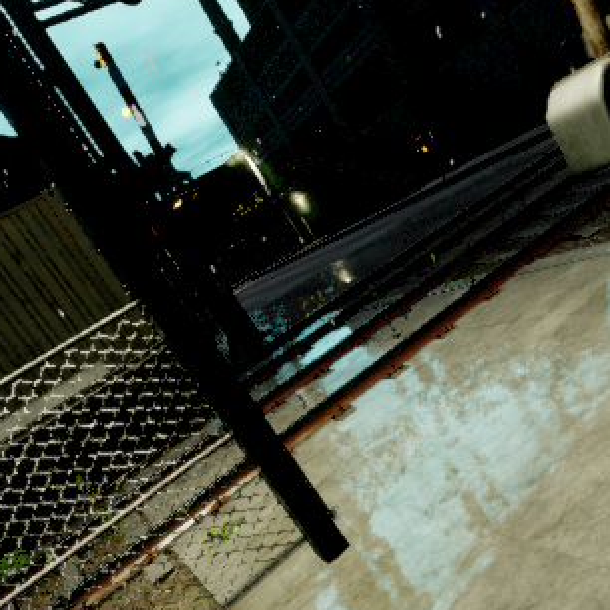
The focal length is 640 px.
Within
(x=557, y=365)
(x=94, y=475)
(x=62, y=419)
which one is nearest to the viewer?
(x=557, y=365)

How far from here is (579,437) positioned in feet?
11.6

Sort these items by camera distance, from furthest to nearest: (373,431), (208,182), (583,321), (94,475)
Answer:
(208,182), (94,475), (373,431), (583,321)

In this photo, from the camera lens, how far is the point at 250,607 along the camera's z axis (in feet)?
13.2

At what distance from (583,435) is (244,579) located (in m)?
2.55

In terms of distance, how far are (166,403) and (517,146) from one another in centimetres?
2224

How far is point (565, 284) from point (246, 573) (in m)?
4.20

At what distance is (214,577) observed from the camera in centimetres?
477

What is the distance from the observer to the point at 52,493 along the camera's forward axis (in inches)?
386

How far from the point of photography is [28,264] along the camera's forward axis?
32.6ft

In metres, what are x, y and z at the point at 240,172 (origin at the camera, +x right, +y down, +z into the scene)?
(-7.08, -15.14, 79.45)

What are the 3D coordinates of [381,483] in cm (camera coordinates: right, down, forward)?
(57, 133, 455)

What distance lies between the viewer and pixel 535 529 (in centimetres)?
300

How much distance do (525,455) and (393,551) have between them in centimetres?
100

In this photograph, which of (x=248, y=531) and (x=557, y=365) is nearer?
(x=557, y=365)

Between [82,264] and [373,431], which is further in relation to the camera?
[82,264]

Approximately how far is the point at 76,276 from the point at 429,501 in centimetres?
765

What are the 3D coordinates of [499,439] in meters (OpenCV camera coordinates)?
(1.32, 0.92, 4.10)

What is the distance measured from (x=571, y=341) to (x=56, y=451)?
7686 mm

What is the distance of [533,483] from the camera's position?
338cm

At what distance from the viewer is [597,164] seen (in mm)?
4786

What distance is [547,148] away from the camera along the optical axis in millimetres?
22184
